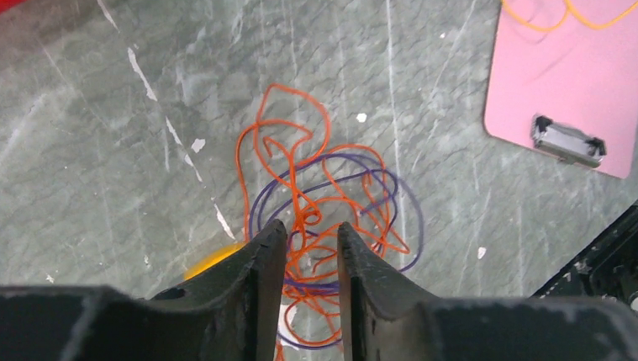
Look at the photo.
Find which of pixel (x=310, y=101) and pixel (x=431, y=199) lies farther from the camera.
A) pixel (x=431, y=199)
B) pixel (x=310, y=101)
A
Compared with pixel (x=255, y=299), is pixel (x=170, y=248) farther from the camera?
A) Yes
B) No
A
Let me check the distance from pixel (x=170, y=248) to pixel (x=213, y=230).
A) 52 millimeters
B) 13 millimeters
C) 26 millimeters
C
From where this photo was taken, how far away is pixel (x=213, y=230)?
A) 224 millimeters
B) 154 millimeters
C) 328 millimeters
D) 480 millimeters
A
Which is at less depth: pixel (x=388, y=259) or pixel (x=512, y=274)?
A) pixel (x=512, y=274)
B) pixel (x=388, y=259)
B
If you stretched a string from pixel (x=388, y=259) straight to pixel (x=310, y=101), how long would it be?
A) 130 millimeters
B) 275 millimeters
A
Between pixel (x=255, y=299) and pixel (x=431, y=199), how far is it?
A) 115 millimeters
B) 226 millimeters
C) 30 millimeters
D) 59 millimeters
B
